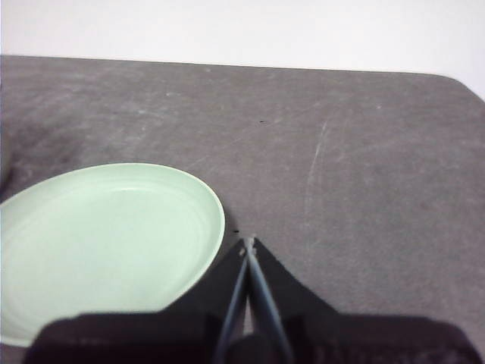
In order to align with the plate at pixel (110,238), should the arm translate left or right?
The plate at pixel (110,238)? left.
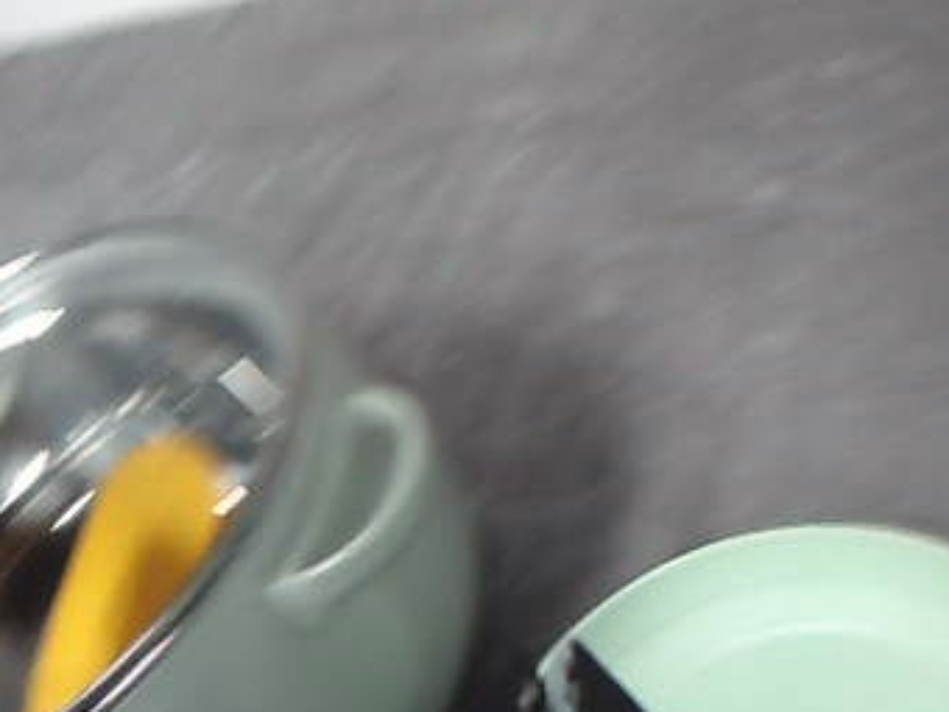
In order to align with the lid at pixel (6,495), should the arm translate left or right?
The lid at pixel (6,495)? left.
